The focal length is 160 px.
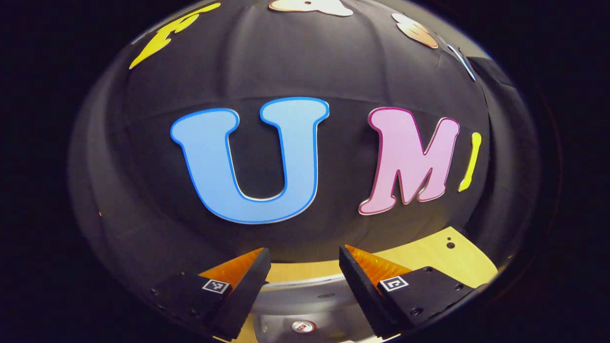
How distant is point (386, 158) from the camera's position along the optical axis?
35.2cm

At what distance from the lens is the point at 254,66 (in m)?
0.247

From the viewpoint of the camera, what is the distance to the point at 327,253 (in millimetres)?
493

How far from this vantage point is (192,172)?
0.307 meters

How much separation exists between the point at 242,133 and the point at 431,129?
49.2 cm

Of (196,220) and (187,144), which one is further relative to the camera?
(196,220)

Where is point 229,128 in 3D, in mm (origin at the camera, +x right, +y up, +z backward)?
(-153, 100, -283)

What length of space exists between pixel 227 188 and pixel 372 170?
0.348m

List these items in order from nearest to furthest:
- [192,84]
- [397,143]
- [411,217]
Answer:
[192,84]
[397,143]
[411,217]

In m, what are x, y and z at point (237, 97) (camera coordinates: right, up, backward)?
(-0.136, 0.172, -0.268)

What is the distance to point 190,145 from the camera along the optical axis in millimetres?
283

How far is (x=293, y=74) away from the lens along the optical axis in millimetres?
266

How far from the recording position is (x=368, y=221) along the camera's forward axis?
0.433 m

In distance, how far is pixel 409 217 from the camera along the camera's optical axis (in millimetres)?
445

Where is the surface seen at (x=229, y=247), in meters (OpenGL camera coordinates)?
(-0.252, -0.284, -0.426)

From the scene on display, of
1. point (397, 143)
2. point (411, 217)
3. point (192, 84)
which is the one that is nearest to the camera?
point (192, 84)

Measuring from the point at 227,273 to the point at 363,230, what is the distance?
460 millimetres

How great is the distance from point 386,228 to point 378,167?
0.274m

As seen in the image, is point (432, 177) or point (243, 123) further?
point (432, 177)

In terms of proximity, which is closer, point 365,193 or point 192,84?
point 192,84

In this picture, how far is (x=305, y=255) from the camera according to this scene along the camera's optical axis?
48.2cm

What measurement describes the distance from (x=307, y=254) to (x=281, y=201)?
28.0 cm

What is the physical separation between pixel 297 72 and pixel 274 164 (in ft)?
0.757
